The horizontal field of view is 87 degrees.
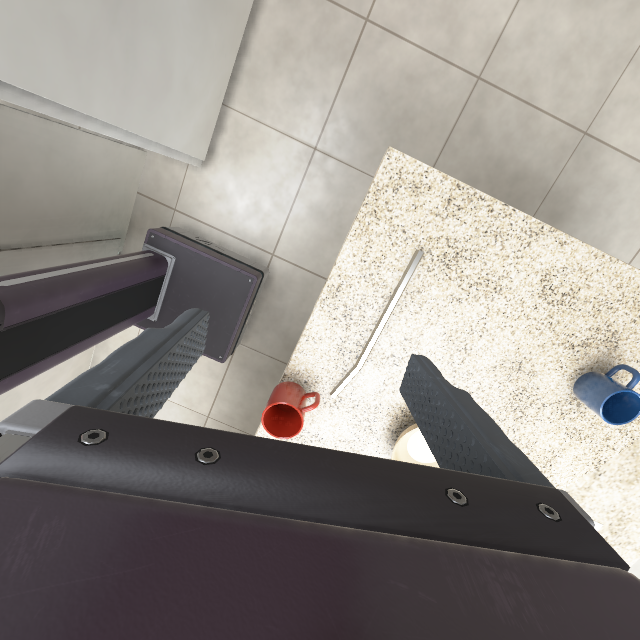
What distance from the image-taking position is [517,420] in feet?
2.45

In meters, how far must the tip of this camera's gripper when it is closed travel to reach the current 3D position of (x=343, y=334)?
0.53

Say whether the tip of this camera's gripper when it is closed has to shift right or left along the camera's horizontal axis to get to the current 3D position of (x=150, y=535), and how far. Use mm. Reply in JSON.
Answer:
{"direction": "left", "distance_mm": 17}

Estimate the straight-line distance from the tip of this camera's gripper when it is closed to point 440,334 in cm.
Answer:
57.6

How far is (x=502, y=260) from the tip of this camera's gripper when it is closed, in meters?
0.60

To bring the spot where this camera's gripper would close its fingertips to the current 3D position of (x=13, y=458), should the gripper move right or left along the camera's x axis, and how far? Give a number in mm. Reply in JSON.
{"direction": "left", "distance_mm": 43}

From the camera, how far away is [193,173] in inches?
54.11

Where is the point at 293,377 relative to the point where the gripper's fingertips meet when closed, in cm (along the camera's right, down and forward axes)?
(-5.3, 11.0, 56.6)

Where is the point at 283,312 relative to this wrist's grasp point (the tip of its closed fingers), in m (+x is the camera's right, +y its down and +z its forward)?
(-0.159, -0.052, 1.341)

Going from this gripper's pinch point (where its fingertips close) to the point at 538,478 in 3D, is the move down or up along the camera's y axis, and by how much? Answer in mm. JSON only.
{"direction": "down", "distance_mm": 29}

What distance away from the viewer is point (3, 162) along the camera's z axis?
80.9 centimetres

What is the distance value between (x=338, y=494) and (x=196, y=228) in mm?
1536

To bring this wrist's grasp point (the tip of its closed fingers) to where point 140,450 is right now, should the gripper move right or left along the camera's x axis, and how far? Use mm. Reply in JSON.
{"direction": "left", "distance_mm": 26}

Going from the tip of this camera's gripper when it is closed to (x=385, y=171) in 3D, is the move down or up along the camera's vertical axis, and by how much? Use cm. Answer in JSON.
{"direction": "up", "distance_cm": 29.0}

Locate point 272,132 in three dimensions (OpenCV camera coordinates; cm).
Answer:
(-18.5, -73.1, 131.1)

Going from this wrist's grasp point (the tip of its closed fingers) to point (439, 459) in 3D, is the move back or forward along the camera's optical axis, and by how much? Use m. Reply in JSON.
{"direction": "back", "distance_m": 0.051}

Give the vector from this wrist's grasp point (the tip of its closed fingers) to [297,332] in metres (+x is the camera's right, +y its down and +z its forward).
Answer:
(-0.098, 0.040, 1.365)

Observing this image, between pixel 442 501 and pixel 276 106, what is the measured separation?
4.915ft

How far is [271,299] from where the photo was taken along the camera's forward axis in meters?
1.51

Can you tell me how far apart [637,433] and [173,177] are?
167.5 centimetres
